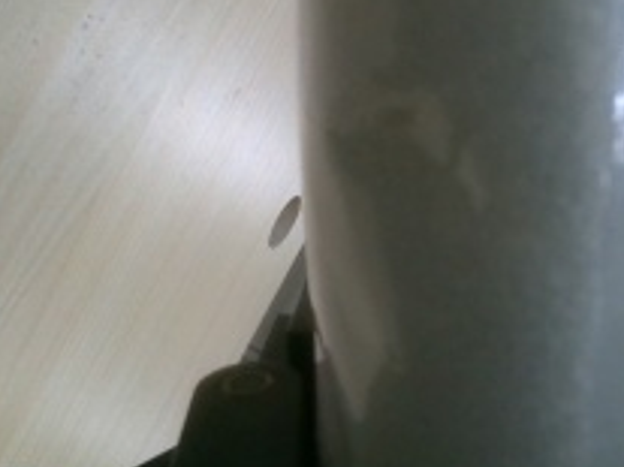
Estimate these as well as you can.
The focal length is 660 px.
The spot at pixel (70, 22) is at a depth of 9.4in.
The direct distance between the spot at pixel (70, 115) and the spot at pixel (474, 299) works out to 9.2in.
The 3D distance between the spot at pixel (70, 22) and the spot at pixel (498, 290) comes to 8.7in.
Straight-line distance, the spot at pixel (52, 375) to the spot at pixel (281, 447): 12.3in.
